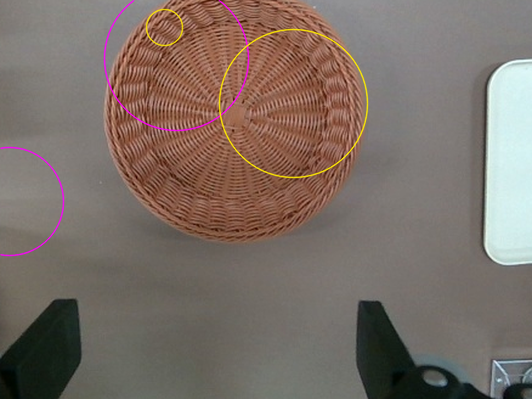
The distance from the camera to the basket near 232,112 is 22.6 in.
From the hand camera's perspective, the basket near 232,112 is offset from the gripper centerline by 1.4 in up.
